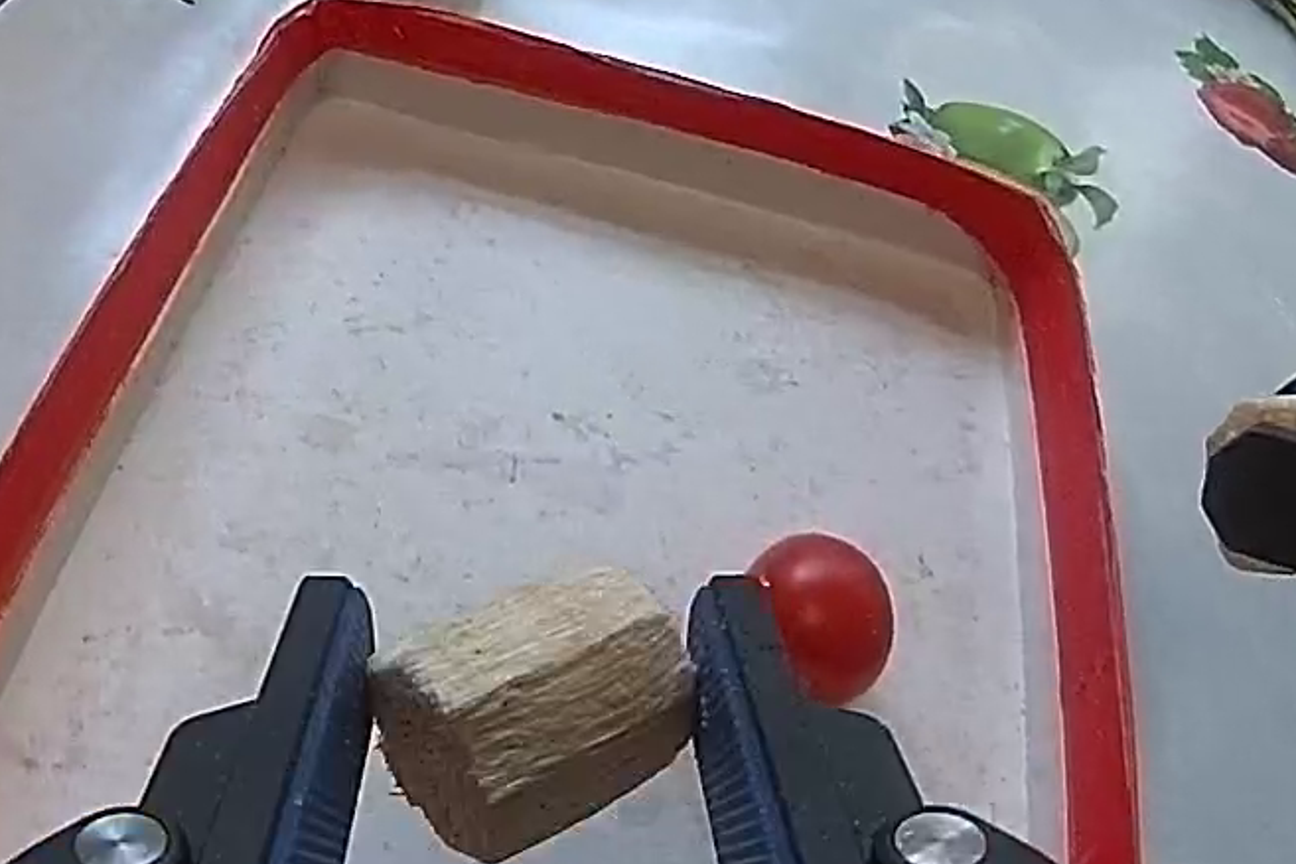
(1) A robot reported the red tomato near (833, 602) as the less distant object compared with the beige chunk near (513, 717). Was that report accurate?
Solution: No.
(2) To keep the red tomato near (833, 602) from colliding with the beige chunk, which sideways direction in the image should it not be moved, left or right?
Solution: Left.
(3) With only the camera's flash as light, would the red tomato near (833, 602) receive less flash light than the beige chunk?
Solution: Yes.
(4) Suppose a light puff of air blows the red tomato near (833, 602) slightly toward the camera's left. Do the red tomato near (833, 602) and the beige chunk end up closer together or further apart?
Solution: Closer together.
